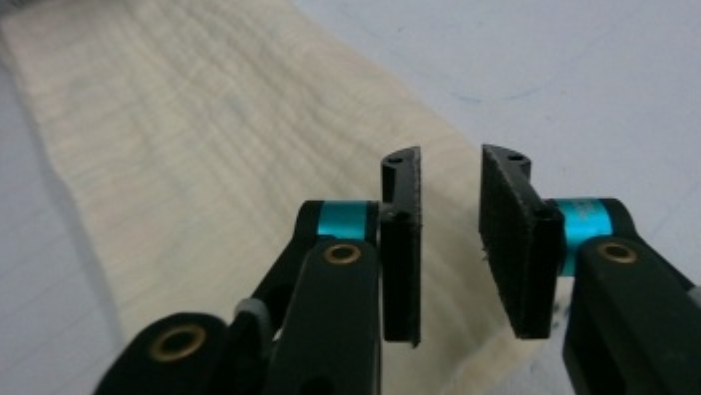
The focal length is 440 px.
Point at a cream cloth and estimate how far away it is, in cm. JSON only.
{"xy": [217, 117], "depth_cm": 20.4}
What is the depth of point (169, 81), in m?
0.222
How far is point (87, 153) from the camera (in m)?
0.201
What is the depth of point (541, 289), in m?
0.077
